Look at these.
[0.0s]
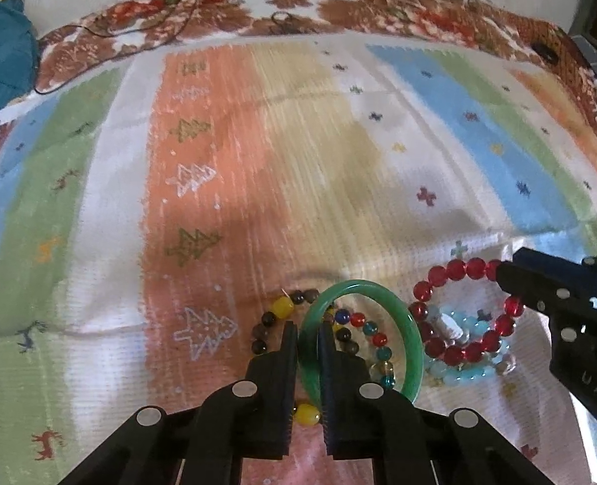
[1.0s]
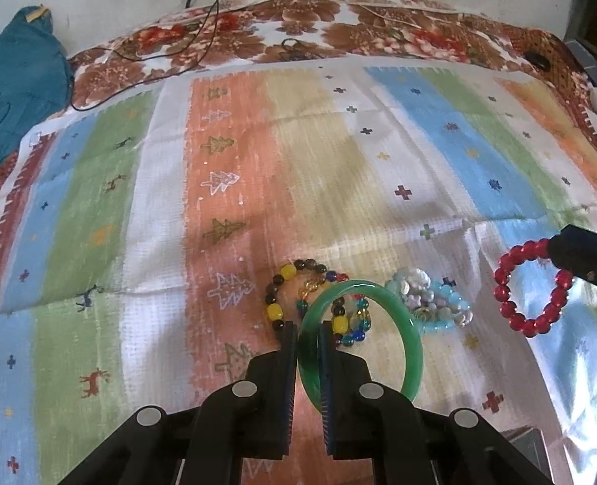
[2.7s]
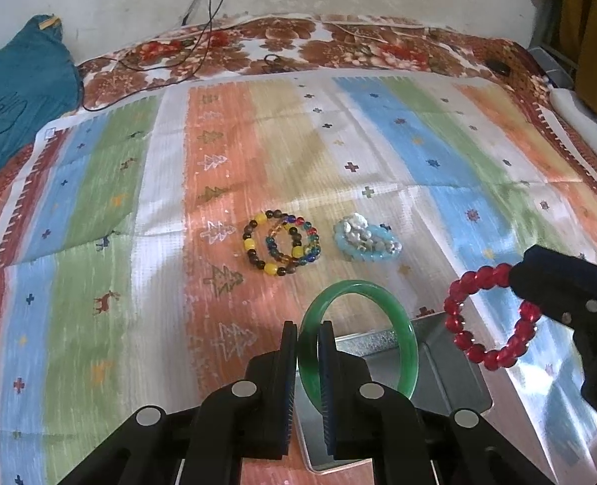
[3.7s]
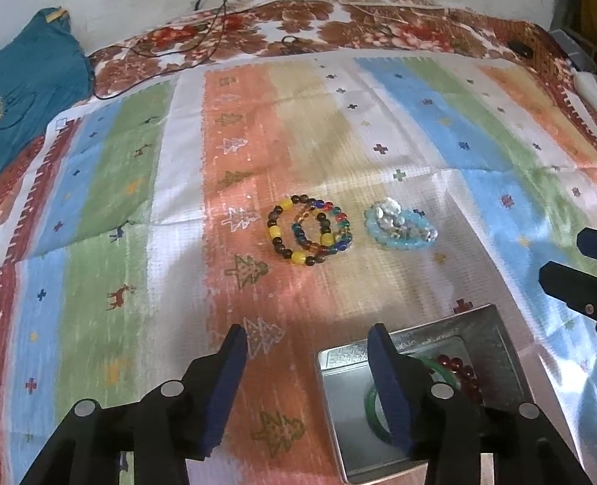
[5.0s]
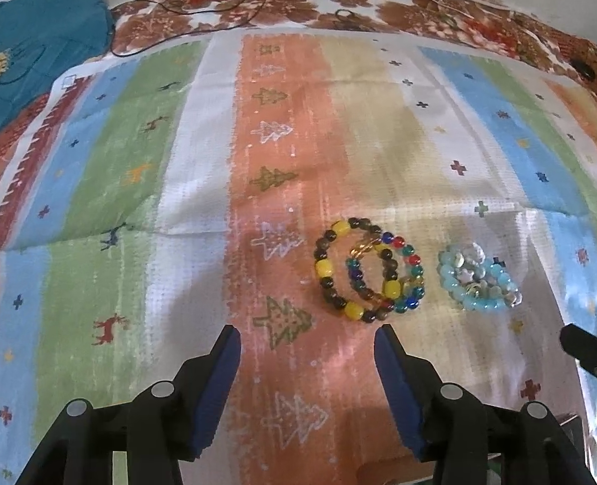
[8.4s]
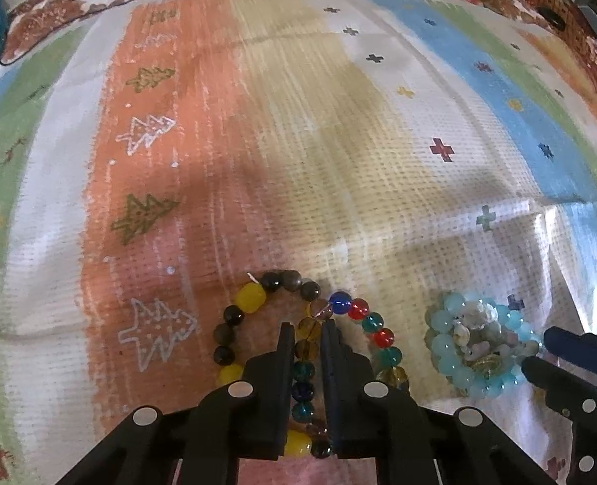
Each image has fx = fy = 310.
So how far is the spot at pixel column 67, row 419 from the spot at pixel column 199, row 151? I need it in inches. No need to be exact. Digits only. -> 7
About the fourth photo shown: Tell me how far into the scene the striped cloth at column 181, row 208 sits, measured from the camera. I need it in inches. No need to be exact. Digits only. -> 13
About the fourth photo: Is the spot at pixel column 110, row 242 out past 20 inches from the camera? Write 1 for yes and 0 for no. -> 0
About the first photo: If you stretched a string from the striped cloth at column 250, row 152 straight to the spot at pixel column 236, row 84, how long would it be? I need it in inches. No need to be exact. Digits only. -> 5
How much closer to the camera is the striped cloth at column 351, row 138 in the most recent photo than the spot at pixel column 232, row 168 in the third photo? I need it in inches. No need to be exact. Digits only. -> 9
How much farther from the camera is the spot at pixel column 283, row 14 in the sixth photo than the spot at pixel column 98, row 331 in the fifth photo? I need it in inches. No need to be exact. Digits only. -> 3
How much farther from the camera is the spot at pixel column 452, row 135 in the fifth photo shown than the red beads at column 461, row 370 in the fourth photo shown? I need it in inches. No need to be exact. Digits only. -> 4
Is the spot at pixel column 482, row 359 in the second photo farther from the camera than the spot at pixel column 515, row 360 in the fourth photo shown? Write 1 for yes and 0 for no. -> 1
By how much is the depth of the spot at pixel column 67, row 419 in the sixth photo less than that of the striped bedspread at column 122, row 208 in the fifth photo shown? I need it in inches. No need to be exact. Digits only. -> 6
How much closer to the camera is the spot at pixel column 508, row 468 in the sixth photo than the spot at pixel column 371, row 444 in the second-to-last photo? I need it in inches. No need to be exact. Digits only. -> 5
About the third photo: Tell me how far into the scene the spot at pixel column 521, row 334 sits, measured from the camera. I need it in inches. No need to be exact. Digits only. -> 5
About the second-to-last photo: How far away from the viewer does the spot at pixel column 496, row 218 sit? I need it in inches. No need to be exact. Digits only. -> 10
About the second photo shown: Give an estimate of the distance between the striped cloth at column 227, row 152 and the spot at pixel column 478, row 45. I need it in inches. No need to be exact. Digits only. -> 29
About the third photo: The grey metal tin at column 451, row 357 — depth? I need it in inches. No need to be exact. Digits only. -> 9
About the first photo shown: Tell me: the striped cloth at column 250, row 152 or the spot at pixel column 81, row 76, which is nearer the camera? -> striped cloth at column 250, row 152
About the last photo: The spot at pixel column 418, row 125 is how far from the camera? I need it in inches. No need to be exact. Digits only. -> 8
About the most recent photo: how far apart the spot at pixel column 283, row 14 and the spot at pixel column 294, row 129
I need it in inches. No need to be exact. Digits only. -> 8
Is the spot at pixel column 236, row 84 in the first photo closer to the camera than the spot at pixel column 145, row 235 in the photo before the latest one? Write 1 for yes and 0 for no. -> 0
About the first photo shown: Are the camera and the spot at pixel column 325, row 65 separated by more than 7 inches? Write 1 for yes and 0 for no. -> 1
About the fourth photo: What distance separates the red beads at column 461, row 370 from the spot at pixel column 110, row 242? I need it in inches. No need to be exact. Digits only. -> 15
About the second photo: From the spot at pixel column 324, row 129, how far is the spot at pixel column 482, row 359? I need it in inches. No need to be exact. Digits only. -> 13
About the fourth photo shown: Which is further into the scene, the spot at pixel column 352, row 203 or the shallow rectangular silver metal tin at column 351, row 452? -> spot at pixel column 352, row 203
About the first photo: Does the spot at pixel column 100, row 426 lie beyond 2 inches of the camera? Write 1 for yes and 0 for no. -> 1
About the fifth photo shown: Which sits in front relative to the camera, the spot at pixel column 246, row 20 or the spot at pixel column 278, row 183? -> spot at pixel column 278, row 183
